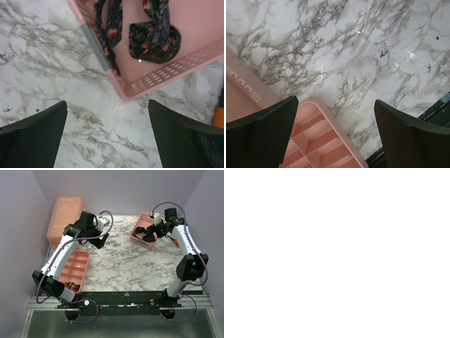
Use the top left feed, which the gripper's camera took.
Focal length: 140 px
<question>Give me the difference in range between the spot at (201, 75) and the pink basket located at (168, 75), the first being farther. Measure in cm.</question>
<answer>Around 5.8 centimetres deeper.</answer>
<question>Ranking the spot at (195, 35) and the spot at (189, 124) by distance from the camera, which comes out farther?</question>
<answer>Looks like the spot at (195, 35).</answer>
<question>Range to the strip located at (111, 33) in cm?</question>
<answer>The strip located at (111, 33) sits about 28.0 centimetres away.</answer>
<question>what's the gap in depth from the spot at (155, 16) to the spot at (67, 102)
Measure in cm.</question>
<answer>The spot at (67, 102) is 11.5 centimetres farther back.</answer>
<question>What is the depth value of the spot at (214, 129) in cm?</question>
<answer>Approximately 6.8 centimetres.</answer>
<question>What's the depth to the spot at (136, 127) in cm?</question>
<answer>33.8 centimetres.</answer>
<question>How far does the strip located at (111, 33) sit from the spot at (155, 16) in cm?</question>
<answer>That's roughly 9.3 centimetres.</answer>
